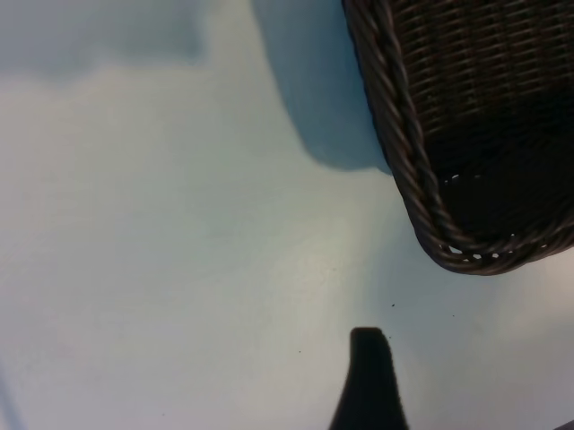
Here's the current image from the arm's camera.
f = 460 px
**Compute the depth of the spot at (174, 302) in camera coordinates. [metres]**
0.265 metres

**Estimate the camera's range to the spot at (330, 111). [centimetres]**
25.5 centimetres

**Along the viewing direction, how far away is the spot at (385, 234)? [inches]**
11.2 inches

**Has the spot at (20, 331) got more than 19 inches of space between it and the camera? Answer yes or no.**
no

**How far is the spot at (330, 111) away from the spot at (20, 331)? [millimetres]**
204 millimetres

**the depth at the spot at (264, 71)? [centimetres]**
24.2 centimetres

